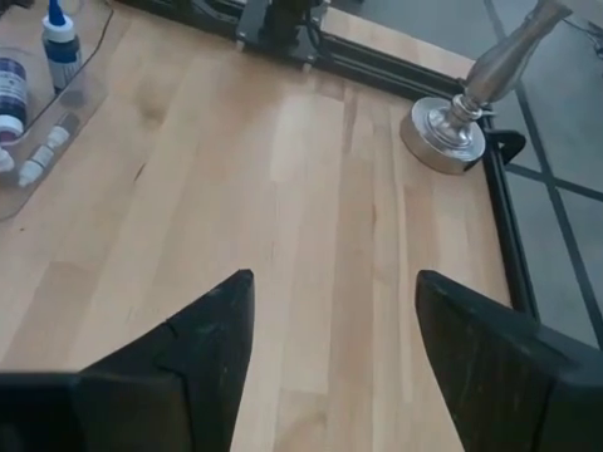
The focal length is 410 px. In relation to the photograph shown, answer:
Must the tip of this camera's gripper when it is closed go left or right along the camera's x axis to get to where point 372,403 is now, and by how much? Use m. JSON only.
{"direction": "right", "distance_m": 0.062}

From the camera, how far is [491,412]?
0.073 meters

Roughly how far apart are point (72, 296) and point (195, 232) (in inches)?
5.18

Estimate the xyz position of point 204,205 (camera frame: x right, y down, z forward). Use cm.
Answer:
(-10.9, -2.3, 45.5)

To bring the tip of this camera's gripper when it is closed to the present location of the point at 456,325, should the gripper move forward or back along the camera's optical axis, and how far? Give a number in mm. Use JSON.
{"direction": "back", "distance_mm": 26}

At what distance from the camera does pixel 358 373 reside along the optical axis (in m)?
0.413

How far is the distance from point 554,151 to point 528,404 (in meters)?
2.687

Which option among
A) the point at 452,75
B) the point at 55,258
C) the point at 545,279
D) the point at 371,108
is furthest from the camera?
the point at 545,279

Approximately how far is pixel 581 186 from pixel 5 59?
2.558 m

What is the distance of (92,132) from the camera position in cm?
45.7

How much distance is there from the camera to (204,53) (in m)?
0.584

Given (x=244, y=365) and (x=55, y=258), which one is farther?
(x=55, y=258)

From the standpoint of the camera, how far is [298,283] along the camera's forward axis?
44.4 cm

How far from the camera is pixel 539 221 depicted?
195.2cm

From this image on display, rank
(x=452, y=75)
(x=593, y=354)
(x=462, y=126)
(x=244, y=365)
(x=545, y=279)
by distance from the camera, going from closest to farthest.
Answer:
1. (x=593, y=354)
2. (x=244, y=365)
3. (x=462, y=126)
4. (x=452, y=75)
5. (x=545, y=279)

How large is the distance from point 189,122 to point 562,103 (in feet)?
9.429

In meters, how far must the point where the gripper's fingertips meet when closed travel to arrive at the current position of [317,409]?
0.313

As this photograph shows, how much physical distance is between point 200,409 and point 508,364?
0.051 meters

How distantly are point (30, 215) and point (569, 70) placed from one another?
3.529m

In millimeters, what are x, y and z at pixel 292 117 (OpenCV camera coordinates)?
(-14, -153, 574)

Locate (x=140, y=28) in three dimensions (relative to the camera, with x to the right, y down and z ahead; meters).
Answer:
(-0.230, -0.281, 0.569)

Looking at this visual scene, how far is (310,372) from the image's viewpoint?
0.398 m

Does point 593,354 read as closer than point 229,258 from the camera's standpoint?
Yes

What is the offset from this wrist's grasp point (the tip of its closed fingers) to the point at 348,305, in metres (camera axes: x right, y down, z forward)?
(0.044, 0.069, 0.339)

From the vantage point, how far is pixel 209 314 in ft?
0.255

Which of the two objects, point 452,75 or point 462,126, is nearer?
point 462,126

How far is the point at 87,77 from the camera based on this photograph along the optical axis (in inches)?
19.49
